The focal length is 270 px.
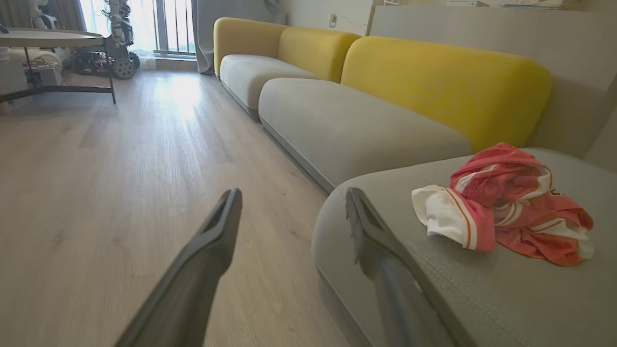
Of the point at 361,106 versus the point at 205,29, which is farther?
the point at 205,29

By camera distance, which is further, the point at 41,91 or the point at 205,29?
the point at 205,29

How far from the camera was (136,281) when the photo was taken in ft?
2.224

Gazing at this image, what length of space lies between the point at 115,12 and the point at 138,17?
1.670 ft

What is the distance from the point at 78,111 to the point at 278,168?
57.72 inches

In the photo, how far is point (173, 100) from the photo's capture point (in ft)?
6.874

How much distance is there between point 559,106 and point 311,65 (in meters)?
1.595

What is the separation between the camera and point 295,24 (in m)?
2.980

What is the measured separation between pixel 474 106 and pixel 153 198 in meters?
1.323

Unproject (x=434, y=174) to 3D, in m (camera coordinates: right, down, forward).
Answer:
(0.305, 0.002, 0.650)

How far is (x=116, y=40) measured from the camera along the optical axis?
244.5 centimetres

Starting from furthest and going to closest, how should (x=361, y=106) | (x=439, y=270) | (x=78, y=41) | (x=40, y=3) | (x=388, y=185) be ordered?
1. (x=40, y=3)
2. (x=78, y=41)
3. (x=361, y=106)
4. (x=388, y=185)
5. (x=439, y=270)

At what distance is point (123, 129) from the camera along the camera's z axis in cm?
149.8

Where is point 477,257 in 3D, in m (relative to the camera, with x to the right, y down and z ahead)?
(0.265, 0.132, 0.420)

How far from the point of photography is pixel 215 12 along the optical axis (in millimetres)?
3005

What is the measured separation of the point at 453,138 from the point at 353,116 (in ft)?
1.302

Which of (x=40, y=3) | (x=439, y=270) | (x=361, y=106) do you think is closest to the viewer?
(x=439, y=270)

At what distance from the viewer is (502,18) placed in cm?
118.9

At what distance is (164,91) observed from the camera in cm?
229.2

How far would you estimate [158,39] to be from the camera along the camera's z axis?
124.20 inches

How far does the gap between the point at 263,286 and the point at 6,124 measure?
180.0cm

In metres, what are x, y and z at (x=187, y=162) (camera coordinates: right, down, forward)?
(-0.588, -0.052, 1.258)

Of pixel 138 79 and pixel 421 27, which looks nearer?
pixel 421 27
